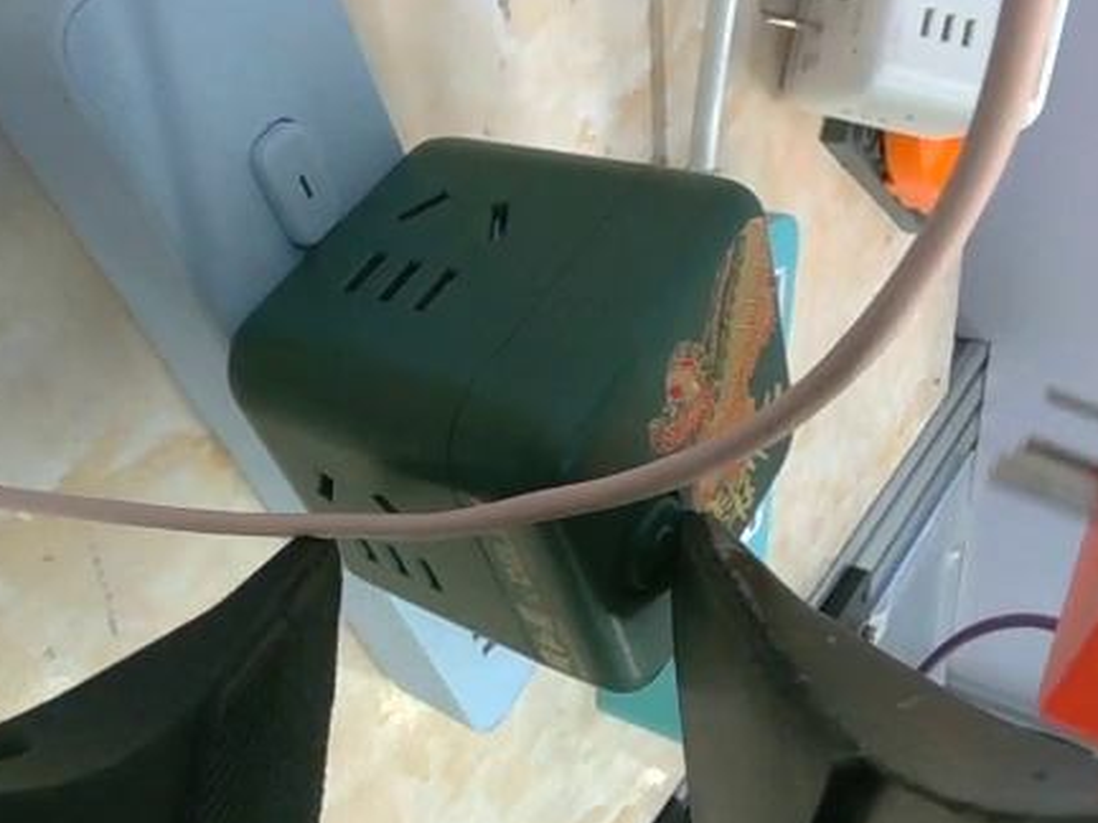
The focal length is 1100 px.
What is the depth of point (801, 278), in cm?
40.3
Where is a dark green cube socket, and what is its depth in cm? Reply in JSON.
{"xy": [507, 377], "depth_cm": 12.9}
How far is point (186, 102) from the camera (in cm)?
13.9
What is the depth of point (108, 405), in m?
0.172
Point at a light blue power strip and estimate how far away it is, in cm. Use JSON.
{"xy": [151, 95], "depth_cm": 13.4}
